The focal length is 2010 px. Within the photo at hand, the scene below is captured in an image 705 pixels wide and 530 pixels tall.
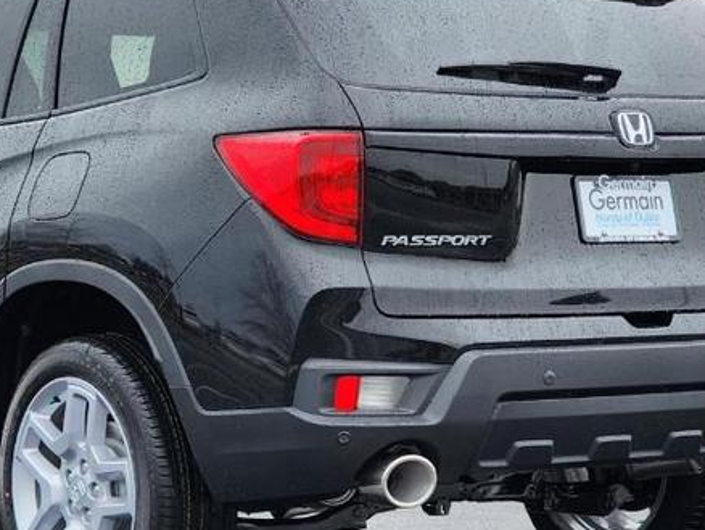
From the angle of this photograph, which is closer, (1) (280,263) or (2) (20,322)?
(1) (280,263)

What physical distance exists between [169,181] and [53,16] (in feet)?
3.19

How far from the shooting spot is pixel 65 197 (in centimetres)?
506

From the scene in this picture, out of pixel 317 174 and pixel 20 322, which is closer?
pixel 317 174

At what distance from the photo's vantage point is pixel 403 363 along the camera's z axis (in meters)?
4.51

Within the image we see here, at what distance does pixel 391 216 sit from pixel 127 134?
80 cm

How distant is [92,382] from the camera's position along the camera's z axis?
16.4 ft

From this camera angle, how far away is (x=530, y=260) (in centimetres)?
467

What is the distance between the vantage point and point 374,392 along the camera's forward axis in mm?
4513

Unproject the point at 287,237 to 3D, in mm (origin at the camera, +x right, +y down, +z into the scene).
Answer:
(-146, -62, 4521)

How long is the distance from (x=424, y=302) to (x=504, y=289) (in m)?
0.20

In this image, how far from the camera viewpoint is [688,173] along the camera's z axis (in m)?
4.96

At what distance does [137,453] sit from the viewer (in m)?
4.89

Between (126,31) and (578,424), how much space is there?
5.19 feet

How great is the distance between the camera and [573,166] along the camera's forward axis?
478 centimetres

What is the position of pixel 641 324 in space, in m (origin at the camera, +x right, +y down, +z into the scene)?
(0.68, 0.14, 4.78)

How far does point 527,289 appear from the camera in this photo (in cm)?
463

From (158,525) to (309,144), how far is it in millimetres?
1026

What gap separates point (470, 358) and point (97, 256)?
1.00 metres

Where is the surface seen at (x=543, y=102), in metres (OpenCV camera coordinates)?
(0.45, -0.38, 4.77)
